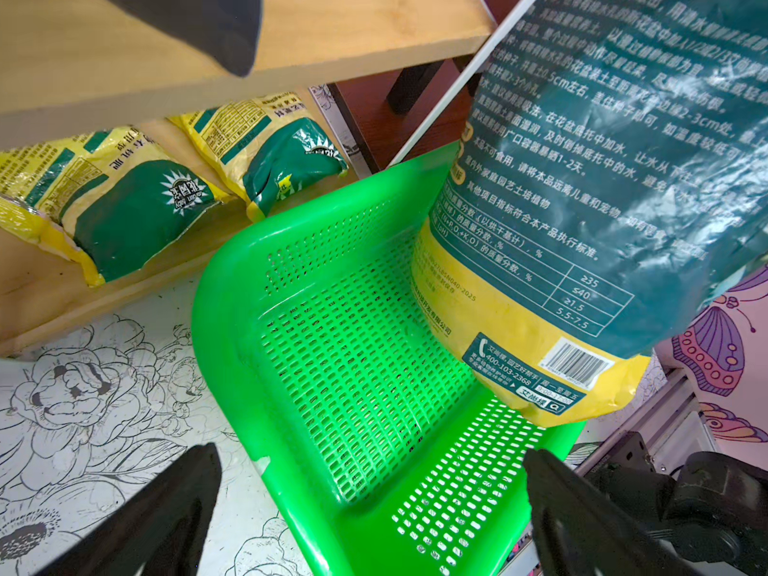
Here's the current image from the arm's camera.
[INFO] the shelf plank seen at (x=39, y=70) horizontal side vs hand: Left.
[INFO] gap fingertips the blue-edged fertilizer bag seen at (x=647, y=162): 0.173m.
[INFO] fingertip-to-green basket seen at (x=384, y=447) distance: 0.228m.
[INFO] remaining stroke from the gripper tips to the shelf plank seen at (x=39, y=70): 0.030m.
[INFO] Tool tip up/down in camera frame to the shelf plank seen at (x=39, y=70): Up.
